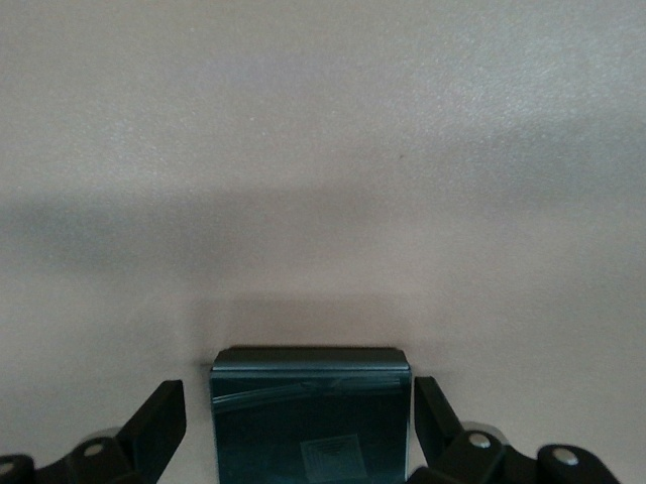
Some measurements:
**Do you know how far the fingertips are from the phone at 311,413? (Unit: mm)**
28

